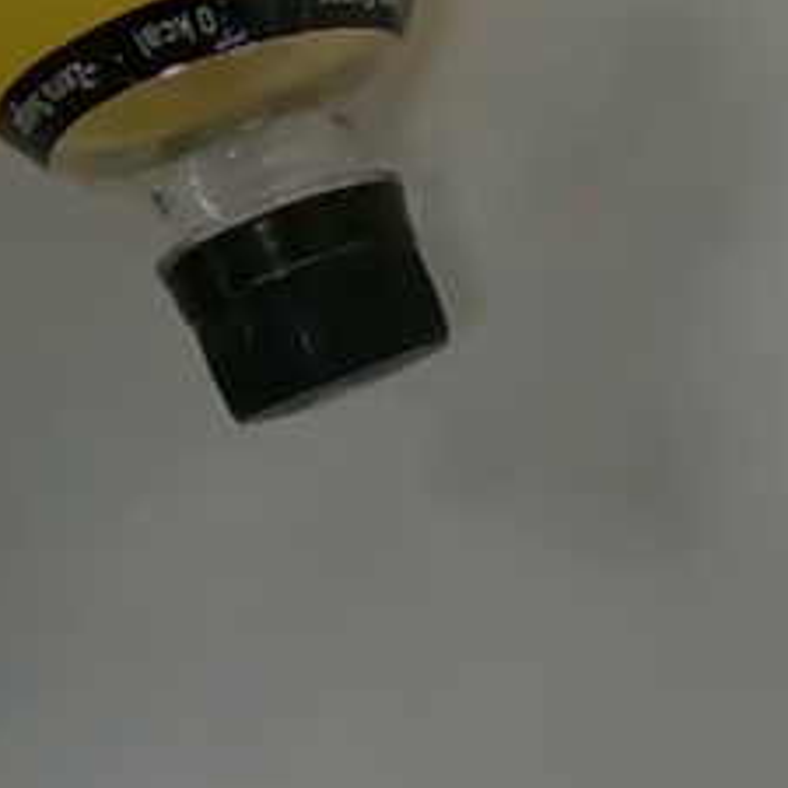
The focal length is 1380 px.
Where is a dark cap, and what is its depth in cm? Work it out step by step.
Location: (292, 306)
Edges: (202, 343), (419, 254)
Size in pixels = sqrt((419 - 202)^2 + (343 - 254)^2) = 235 px
Actual size ≈ 2.8 cm
Distance from the camera = focal length * actual size / size in pixels = 1380 * 2.8 / 235 = 16.4 cm
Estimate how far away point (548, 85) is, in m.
0.208
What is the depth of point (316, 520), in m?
0.207
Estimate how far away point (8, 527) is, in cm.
20.4
